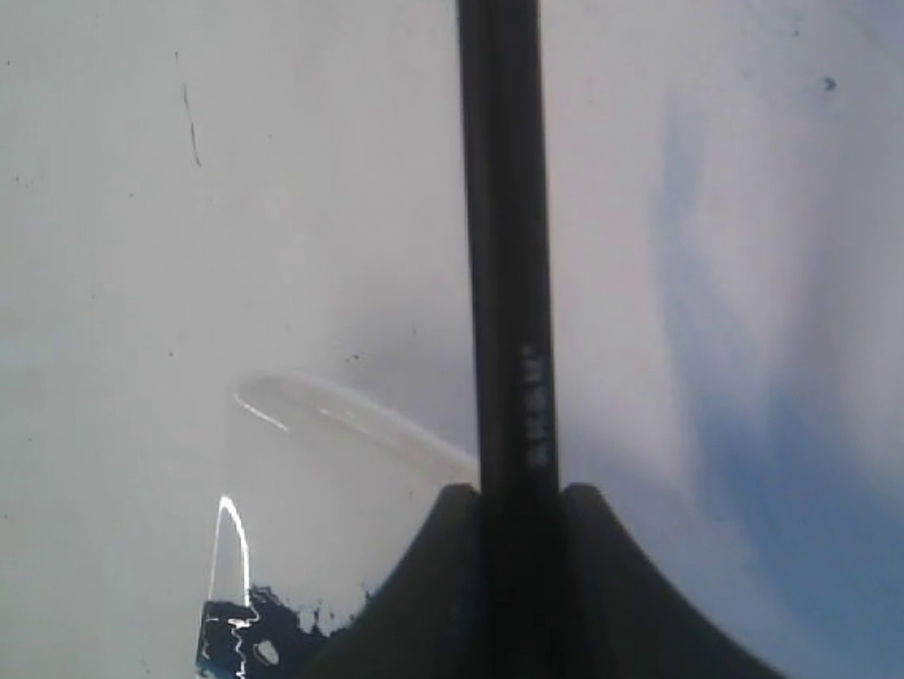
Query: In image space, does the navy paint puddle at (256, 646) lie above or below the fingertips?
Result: below
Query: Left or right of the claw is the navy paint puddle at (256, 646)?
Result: left
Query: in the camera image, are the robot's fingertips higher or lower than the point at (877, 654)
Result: higher
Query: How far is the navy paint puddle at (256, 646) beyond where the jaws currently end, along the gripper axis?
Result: 97 millimeters
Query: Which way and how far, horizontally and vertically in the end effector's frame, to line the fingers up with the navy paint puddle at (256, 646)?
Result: left 78 millimeters; down 102 millimeters
